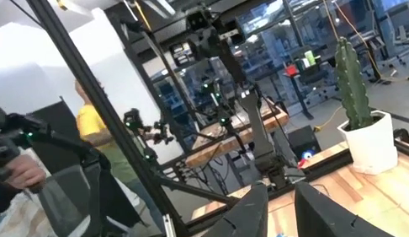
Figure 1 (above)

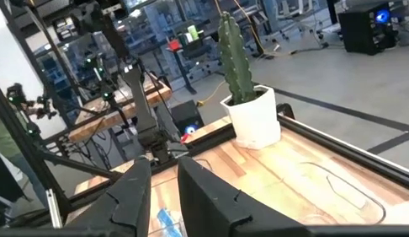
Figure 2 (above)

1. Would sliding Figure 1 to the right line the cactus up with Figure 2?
no
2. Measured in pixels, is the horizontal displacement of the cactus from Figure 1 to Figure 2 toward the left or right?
left
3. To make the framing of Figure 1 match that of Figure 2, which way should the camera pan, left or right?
right
